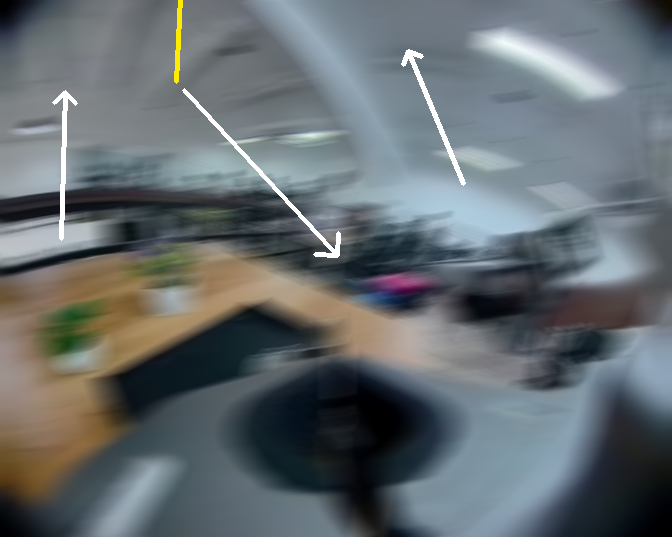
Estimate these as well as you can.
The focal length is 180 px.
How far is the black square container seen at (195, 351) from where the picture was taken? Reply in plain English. Somewhere near 0.17 meters.
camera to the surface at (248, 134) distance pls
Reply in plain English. The surface at (248, 134) sits about 4.28 meters away.
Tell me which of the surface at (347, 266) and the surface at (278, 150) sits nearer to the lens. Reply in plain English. The surface at (347, 266) sits closer.
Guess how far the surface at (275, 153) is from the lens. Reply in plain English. 4.92 meters or so.
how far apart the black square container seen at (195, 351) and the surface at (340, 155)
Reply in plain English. Approximately 5.22 meters.
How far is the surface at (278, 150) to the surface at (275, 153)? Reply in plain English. Best guess: 0.19 meters.
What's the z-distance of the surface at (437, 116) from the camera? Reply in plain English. The depth is 2.45 meters.
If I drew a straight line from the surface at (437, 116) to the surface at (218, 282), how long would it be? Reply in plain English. Roughly 4.14 meters in a straight line.
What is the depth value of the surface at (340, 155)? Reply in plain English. About 4.32 meters from the camera.
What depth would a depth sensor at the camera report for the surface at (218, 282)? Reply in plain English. That's 0.46 meters.
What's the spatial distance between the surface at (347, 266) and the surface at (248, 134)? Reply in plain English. 5.47 meters
